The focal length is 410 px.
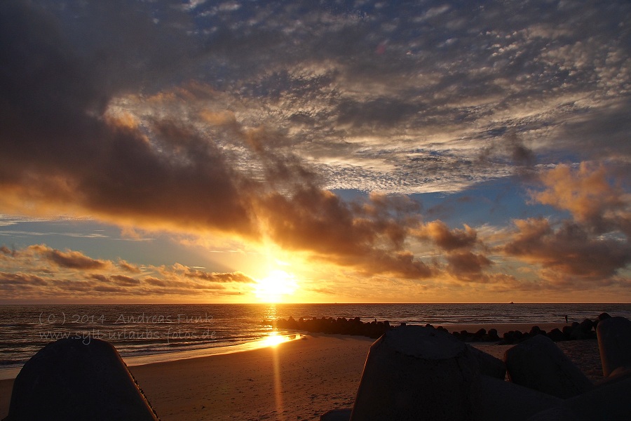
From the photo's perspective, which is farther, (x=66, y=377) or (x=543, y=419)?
(x=66, y=377)

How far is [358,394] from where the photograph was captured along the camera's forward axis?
348 cm

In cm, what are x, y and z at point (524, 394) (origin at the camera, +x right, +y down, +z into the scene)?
(240, 211, 471)

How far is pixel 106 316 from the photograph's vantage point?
171 ft

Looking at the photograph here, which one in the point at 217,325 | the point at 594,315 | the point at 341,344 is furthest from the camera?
the point at 594,315

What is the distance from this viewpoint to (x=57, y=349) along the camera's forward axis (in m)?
3.93

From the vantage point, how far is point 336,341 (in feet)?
76.8

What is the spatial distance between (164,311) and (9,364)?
65.3 meters

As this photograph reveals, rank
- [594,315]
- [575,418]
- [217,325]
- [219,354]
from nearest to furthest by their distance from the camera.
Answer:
[575,418] → [219,354] → [217,325] → [594,315]

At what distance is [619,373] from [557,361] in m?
0.77

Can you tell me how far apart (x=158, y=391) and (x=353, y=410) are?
8.00m

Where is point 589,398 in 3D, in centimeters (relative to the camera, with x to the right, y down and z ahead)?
(200, 138, 300)

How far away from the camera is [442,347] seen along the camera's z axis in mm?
3324

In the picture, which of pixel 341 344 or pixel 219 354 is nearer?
pixel 219 354

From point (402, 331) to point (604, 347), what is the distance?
490 centimetres

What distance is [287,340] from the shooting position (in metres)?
25.0

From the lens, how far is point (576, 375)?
225 inches

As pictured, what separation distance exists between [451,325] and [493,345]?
2061 centimetres

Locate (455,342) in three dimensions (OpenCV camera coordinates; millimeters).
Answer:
(1171, 1106, 3434)

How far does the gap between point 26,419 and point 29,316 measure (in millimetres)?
62296

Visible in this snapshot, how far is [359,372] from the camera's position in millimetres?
11289

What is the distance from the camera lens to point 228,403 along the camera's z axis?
8203 mm

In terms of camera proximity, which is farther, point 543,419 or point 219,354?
point 219,354
